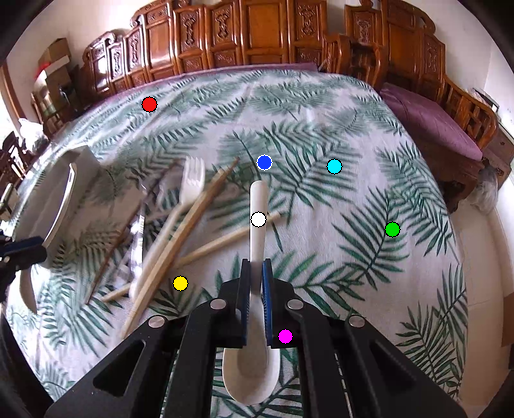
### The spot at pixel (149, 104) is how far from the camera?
Approximately 393 mm.

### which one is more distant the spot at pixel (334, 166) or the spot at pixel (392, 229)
The spot at pixel (334, 166).

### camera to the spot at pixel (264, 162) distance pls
Approximately 219 mm.

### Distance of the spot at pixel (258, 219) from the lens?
Approximately 137 mm.

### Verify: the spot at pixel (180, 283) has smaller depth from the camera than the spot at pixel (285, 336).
No.

